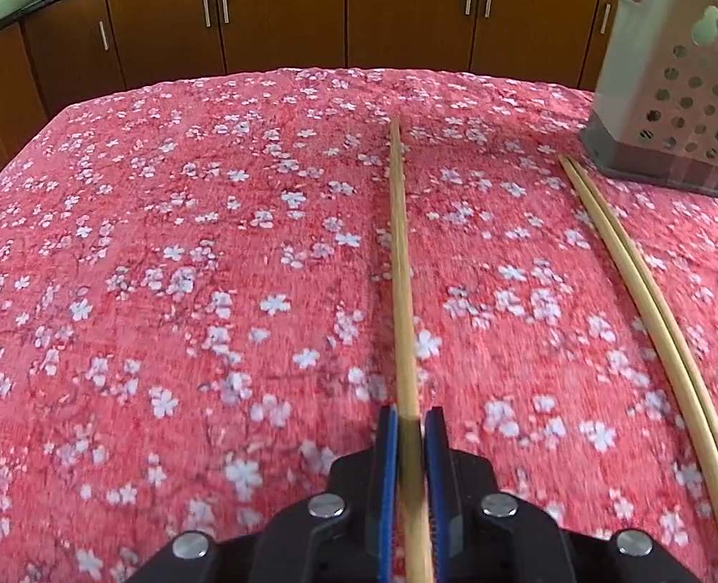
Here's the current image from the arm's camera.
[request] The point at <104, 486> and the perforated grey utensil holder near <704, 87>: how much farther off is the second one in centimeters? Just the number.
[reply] 5.0
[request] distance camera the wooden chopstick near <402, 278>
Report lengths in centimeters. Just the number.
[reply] 16.2
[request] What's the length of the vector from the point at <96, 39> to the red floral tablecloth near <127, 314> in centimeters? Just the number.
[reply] 144.9
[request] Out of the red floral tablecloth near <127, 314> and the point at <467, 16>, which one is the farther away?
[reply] point at <467, 16>
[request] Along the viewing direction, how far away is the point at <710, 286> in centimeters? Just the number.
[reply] 16.1
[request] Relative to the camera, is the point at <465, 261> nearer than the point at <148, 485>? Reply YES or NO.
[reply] NO
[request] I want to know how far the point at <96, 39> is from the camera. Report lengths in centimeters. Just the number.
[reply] 105.8
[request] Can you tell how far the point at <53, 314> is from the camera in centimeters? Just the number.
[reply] 16.1
